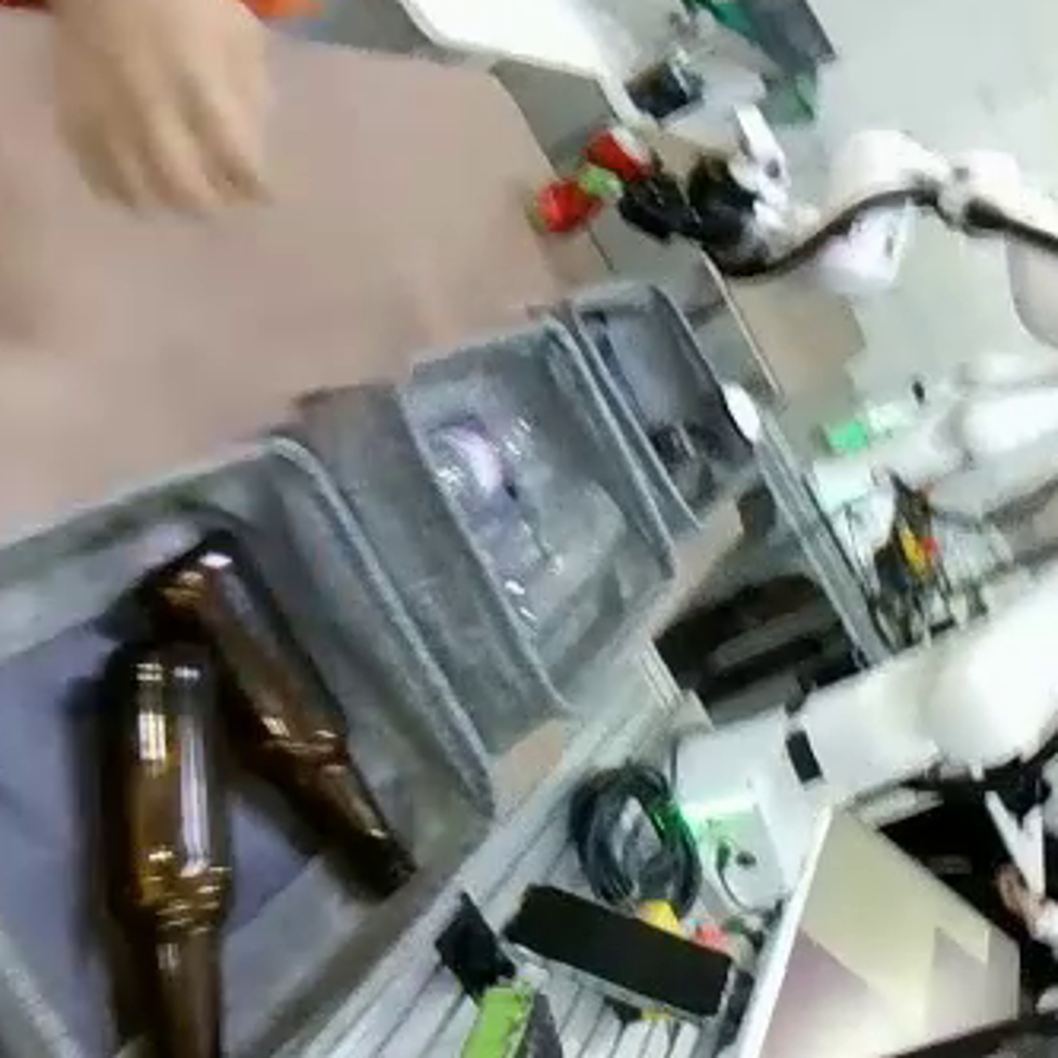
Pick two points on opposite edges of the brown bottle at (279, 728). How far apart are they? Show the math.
Physical size ≈ 4.9 cm
Opposite edges: (245, 751), (333, 694)
Apparent size = √((333 - 245)² + (751 - 694)²) = 105 px
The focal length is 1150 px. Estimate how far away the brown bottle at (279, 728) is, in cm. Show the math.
Distance = focal length · physical size / apparent size = 1150 · 4.9 / 105 = 53.7 cm
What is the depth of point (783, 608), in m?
2.545
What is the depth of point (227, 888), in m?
0.440
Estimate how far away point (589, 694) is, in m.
0.664
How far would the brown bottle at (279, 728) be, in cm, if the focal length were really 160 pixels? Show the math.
Distance = focal length · physical size / apparent size = 160 · 4.9 / 105 = 7.5 cm
